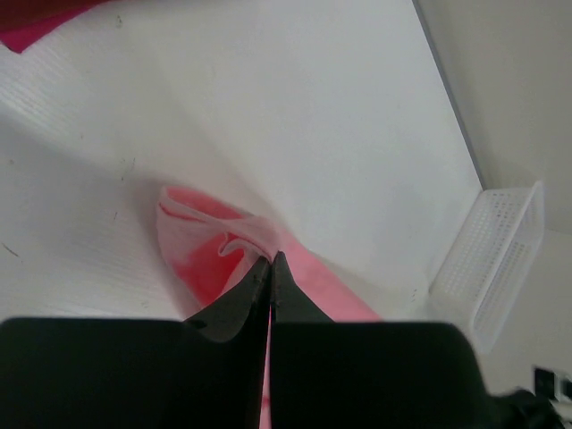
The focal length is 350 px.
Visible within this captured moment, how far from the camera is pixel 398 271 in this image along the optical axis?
61.0 centimetres

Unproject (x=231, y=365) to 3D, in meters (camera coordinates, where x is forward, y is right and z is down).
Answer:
(0.050, -0.008, 0.021)

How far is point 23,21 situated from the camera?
0.634ft

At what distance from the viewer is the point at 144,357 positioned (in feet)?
0.105

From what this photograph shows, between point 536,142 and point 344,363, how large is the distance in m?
0.739

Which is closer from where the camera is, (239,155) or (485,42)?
(239,155)

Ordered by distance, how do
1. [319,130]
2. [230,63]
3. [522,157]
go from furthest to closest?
1. [522,157]
2. [319,130]
3. [230,63]

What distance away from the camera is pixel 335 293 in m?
0.493

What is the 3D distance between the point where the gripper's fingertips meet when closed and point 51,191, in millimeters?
179

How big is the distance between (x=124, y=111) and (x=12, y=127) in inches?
2.69

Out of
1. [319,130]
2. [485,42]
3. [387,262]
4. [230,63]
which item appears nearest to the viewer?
[230,63]

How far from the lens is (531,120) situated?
1.861 feet

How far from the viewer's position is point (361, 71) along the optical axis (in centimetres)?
41.2

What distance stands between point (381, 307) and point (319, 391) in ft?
2.009

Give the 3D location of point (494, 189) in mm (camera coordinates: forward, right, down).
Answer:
(801, 480, -66)

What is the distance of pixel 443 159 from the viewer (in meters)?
0.617

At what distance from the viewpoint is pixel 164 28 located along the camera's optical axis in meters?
0.255

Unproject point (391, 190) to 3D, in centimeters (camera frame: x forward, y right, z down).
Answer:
(52.7, 15.9, -4.1)

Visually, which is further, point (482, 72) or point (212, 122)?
point (482, 72)

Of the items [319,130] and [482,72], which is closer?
[319,130]

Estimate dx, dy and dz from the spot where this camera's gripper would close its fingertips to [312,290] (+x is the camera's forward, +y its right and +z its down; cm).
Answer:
(30.4, 4.0, 7.7)

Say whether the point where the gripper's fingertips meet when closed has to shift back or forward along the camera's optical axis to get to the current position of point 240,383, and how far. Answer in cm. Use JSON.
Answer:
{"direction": "back", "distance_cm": 9.3}

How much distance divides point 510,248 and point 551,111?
0.464 meters

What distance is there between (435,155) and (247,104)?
0.397 m

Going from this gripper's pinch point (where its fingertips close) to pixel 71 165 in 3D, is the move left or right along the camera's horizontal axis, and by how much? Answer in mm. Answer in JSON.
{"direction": "left", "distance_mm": 141}

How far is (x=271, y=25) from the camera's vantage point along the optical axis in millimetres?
315

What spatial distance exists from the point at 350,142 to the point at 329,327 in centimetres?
41.9
